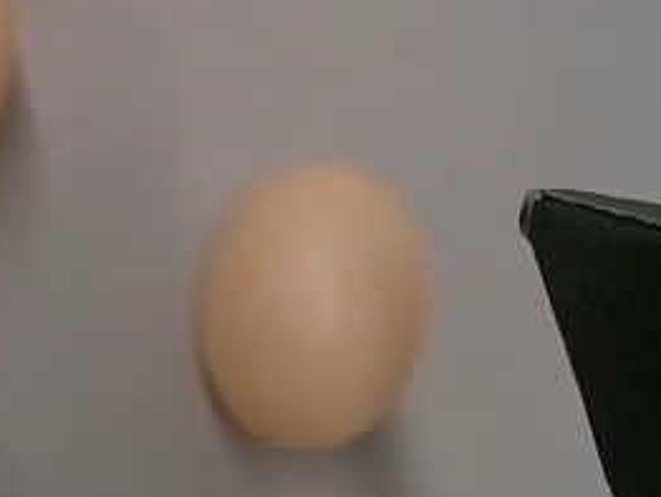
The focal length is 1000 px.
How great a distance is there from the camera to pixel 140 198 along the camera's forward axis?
177 mm

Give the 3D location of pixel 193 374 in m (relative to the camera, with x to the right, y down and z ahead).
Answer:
(-0.024, 0.021, 0.172)

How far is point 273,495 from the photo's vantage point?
17.3 centimetres

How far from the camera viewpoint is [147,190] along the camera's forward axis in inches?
7.00

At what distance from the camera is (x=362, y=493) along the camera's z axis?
0.18 m

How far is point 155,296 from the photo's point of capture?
17.3cm

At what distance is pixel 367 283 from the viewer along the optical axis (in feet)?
0.53

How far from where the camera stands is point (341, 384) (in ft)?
0.52

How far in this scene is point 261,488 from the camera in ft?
0.56

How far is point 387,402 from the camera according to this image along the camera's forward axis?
0.17m

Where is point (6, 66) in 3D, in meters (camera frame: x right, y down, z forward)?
(-0.050, -0.028, 0.148)

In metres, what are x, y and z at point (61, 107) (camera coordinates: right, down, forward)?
(-0.048, -0.025, 0.174)
